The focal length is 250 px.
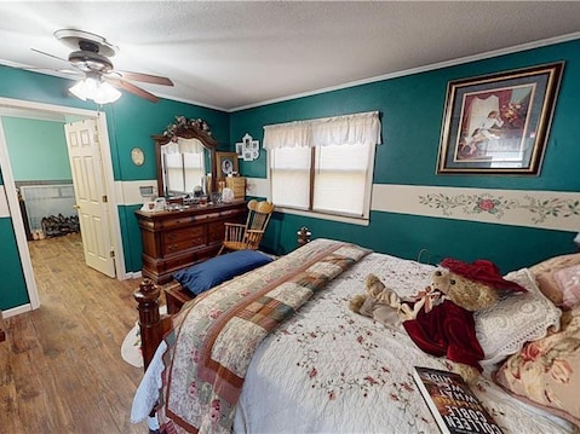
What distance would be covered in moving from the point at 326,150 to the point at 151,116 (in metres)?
2.22

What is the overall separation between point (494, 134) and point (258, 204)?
2566 millimetres

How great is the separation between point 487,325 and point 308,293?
2.40 ft

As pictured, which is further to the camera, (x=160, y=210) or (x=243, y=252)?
(x=160, y=210)

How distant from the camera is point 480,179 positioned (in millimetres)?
2406

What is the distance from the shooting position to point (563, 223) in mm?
2175

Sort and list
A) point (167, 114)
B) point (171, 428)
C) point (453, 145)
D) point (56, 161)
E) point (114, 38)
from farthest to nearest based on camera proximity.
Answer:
point (56, 161)
point (167, 114)
point (453, 145)
point (114, 38)
point (171, 428)

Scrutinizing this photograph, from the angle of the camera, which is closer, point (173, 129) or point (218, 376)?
point (218, 376)

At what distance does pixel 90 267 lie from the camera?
3.15 m

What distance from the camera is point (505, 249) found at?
2400 millimetres

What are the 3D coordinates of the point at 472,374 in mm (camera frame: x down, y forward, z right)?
(554, 951, 632)

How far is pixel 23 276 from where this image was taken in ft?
7.01

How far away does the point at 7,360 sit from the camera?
1.60 meters

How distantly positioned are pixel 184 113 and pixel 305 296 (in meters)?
3.08

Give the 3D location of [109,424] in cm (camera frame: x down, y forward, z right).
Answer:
(115, 127, -101)

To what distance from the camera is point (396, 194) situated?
2.81 metres

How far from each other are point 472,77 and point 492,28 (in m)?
0.52

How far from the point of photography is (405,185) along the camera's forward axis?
275 centimetres

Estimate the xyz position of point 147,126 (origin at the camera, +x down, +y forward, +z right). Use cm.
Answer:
(-112, 288, -179)

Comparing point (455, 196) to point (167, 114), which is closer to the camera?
point (455, 196)

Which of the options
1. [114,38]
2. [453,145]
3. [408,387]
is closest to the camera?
[408,387]

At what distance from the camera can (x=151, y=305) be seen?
1091 mm

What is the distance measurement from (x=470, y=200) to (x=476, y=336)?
5.88ft
